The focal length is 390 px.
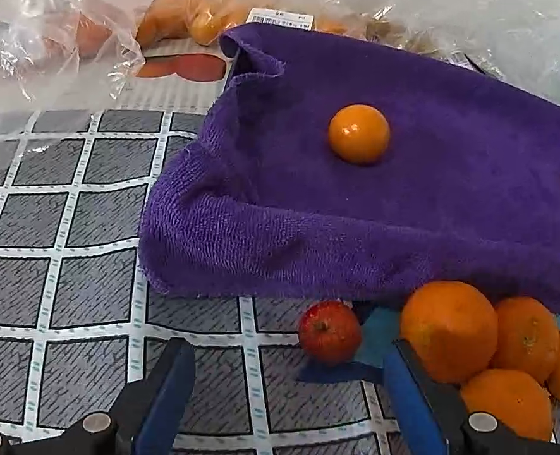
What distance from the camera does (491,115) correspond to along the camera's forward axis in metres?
0.295

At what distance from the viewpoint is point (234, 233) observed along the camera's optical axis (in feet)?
0.428

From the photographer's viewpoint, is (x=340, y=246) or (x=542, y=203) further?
(x=542, y=203)

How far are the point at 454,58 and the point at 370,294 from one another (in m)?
0.276

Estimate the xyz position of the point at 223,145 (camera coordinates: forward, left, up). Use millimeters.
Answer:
(158, 23, 34)

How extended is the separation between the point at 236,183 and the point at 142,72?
0.604ft

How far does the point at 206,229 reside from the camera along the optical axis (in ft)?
0.424

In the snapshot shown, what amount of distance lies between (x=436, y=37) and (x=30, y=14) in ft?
1.133

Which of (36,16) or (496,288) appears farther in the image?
(36,16)

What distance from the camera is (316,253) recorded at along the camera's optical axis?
0.139 metres

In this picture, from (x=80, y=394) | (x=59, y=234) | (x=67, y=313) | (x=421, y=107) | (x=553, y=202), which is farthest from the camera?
(x=421, y=107)

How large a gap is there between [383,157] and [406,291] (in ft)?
0.332

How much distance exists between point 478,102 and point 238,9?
225 millimetres

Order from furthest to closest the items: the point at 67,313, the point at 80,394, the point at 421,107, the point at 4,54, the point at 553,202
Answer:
1. the point at 421,107
2. the point at 553,202
3. the point at 4,54
4. the point at 67,313
5. the point at 80,394

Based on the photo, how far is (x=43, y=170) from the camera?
0.178 meters

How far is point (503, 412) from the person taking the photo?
0.100 meters

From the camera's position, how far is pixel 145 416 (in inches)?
2.82

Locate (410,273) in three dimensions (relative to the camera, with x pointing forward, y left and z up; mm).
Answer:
(145, -51, -18)

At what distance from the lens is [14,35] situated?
20.2cm

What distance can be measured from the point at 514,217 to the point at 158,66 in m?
0.278

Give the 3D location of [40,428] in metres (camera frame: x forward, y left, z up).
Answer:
(0.101, 0.082, -0.067)

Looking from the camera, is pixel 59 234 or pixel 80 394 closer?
pixel 80 394

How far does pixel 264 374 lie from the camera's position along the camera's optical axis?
0.132m
